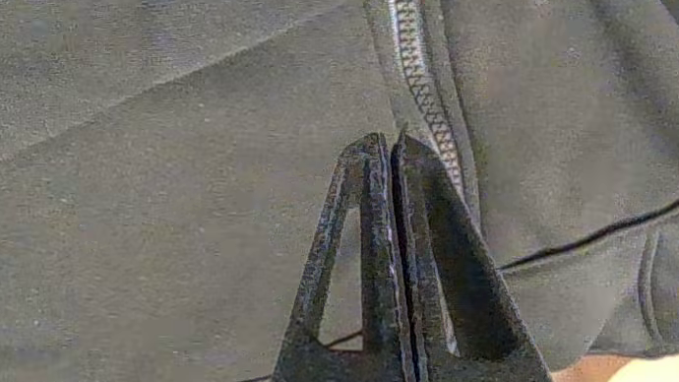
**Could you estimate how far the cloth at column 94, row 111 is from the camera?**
144 mm

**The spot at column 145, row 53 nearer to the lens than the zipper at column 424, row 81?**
yep

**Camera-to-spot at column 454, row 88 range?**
188 mm

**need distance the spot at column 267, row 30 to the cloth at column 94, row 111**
43 mm

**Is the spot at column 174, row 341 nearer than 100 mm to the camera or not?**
nope

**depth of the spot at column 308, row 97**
169 mm

